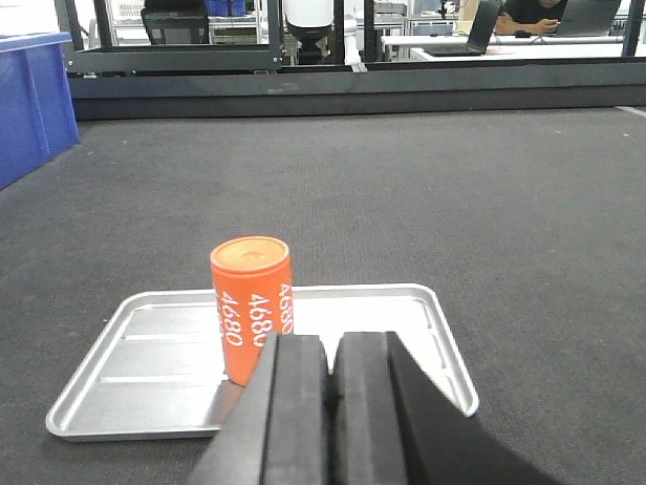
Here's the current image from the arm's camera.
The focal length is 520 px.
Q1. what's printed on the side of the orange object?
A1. it has the number 4680 repeated in white.

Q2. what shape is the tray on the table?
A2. it's a shallow rectangle with rounded corners.

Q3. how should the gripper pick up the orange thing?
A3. gently, by its sides

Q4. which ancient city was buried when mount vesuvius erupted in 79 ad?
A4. pompeii

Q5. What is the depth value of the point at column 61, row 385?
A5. 12.9 in

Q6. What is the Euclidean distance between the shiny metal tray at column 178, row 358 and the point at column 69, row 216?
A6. 12.1 in

